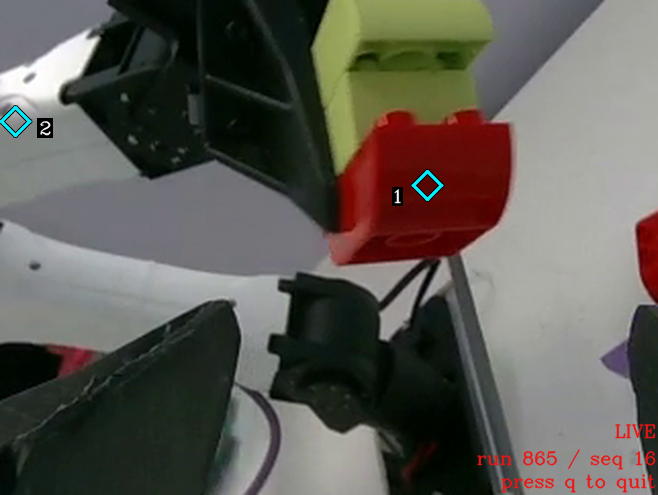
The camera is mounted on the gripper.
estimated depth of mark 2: 399 mm
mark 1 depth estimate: 169 mm
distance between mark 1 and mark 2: 287 mm
